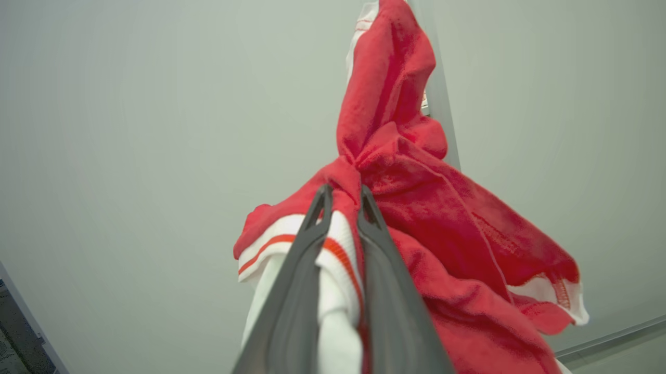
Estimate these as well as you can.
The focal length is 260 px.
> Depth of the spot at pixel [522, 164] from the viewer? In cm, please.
The depth is 48.8 centimeters.
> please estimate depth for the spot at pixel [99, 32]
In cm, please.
Roughly 44.8 centimeters.
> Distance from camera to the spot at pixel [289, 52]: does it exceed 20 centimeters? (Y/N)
Y
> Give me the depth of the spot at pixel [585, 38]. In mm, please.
I'd estimate 438 millimeters.
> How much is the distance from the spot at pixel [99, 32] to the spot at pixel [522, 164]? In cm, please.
It comes to 84.6 centimeters.
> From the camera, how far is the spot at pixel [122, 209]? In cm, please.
Somewhere near 51.9 centimeters.
